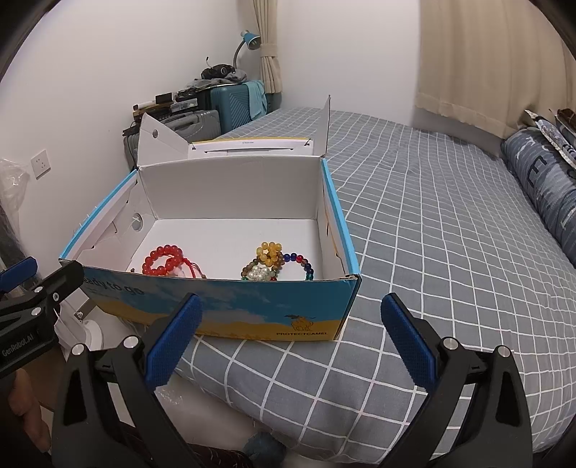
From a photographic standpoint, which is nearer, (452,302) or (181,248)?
(452,302)

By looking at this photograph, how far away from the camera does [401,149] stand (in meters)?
0.835

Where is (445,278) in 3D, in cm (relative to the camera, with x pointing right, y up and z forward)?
(23.9, -7.0, 28.5)

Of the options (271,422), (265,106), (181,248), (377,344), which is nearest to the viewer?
(271,422)

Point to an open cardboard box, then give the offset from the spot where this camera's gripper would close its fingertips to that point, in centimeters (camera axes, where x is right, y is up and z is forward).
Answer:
[234, 191], offset (-10.2, 10.9, 23.4)

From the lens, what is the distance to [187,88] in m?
0.910

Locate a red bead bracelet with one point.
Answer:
[162,263]

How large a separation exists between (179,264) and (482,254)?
0.546m

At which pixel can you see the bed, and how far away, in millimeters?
(432,234), 376 millimeters

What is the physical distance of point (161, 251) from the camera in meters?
0.316

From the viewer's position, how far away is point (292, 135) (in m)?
0.930

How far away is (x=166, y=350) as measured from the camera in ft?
0.213

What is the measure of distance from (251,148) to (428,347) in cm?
57.5

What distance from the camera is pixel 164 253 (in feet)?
1.044

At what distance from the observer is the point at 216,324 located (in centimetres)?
20.2

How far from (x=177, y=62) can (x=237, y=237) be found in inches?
45.36

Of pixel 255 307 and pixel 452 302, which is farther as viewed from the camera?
pixel 452 302

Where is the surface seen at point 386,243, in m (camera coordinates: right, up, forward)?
(0.156, -0.016, 0.351)

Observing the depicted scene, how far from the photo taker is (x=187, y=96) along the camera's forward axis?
2.849 feet

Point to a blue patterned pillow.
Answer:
(540, 180)

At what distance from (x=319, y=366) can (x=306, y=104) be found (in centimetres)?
142.2
